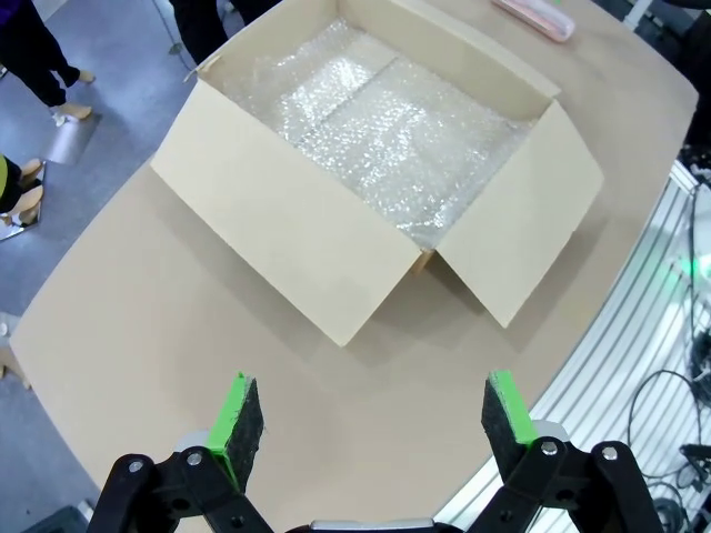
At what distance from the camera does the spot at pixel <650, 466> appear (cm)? 52.8 cm
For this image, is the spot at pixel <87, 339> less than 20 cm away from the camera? Nope
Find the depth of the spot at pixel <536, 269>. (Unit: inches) 15.9 in
